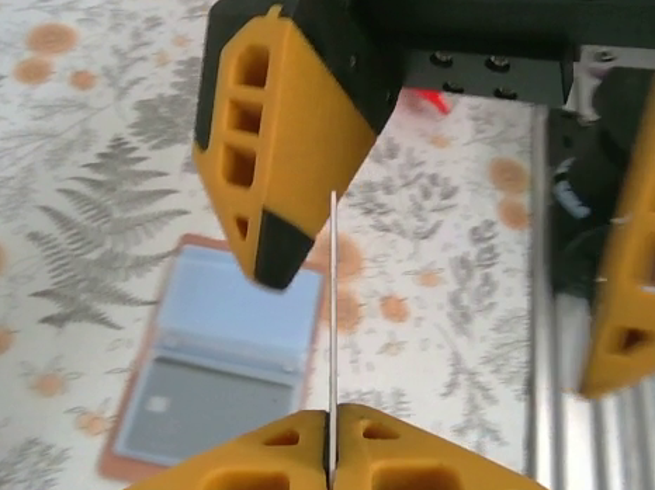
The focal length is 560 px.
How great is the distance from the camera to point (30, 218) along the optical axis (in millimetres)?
367

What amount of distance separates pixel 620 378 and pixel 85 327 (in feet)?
1.032

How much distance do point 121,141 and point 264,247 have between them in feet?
1.075

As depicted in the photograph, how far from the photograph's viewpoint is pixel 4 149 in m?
0.391

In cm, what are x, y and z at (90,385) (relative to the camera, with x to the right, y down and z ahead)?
(-13.8, 8.2, 32.1)

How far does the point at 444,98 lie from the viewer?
0.512m

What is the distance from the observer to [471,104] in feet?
1.689

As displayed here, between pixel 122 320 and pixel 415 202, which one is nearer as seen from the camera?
pixel 122 320

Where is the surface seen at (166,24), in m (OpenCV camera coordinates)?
(-0.146, -0.200, 0.492)

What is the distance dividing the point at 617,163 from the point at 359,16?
33.4cm

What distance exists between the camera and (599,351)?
97 mm

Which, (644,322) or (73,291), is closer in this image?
(644,322)

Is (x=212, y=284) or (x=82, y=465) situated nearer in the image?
(x=82, y=465)

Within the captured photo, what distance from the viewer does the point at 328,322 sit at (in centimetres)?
37.1

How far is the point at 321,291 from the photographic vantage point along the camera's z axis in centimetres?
37.7

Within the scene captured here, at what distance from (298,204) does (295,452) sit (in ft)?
0.243

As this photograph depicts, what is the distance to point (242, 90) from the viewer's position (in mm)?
129

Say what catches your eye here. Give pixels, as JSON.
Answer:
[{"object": "thin credit card", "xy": [333, 316]}]
